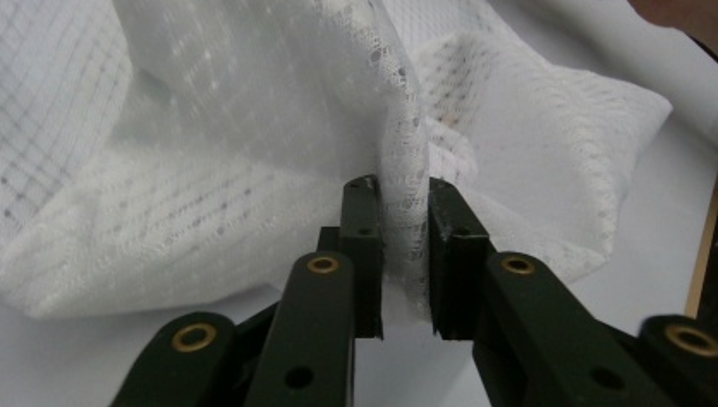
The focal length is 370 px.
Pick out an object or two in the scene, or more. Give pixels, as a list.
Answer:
- mesh (406, 210)

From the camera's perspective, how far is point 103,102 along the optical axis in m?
0.14

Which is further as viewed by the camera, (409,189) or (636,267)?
(636,267)

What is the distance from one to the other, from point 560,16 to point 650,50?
106mm

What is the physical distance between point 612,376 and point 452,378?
4.42 inches

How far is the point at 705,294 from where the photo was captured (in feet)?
0.79

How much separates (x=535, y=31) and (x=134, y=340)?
31.7 cm

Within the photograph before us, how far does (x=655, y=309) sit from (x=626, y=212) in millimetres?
61

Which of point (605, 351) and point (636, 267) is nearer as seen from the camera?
point (605, 351)

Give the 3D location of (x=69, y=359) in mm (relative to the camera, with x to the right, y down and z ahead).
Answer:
(-86, 46, 110)

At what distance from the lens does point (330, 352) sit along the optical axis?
0.176 ft

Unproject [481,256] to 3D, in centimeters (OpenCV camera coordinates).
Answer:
(2.7, 1.2, 8.1)

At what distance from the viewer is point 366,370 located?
0.461 ft

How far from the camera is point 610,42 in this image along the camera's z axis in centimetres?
31.9

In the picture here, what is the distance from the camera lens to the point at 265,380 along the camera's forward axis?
0.162 feet

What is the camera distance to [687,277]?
0.23 m

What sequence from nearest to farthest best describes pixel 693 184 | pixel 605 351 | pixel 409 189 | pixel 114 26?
pixel 605 351
pixel 409 189
pixel 114 26
pixel 693 184

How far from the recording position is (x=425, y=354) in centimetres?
15.1
